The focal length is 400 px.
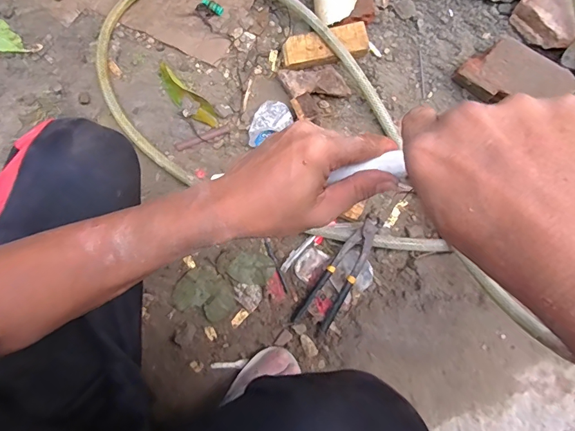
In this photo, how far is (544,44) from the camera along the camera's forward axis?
2.414ft

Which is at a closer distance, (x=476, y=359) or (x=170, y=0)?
(x=476, y=359)

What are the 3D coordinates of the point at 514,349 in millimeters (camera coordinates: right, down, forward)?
(340, 199, 674)

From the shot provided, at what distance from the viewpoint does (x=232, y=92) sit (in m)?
0.742

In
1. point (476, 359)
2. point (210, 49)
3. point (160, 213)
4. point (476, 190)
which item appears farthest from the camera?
point (210, 49)

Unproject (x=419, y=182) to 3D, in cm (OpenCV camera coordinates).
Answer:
(6.4, -1.7, 20.4)

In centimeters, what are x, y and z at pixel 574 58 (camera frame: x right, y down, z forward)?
(50.2, -28.0, 72.6)

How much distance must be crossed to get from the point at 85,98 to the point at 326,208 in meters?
0.613

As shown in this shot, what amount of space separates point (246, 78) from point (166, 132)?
18.5 cm

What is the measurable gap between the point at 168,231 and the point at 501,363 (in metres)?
0.592

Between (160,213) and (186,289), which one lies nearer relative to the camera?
(160,213)

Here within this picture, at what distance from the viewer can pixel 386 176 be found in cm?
31.1

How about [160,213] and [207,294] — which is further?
[207,294]

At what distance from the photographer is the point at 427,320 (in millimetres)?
684

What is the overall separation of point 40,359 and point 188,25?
63.6cm

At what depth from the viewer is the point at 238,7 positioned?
0.765 m

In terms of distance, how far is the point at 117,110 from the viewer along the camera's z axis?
693mm

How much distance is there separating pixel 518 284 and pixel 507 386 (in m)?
0.583

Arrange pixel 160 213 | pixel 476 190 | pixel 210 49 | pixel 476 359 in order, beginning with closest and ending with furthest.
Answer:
pixel 476 190 < pixel 160 213 < pixel 476 359 < pixel 210 49

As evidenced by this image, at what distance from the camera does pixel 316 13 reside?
0.722 meters

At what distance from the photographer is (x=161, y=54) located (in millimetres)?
741

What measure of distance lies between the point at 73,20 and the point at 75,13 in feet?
0.047

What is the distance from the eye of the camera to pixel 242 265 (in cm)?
70.3
